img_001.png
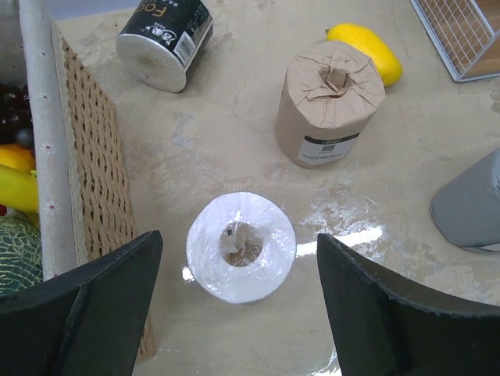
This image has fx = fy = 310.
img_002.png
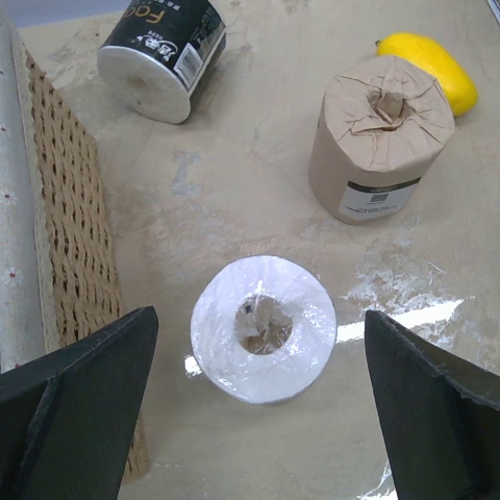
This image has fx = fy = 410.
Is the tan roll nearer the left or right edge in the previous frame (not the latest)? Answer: Right.
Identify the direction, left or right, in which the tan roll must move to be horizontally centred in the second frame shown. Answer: Left.
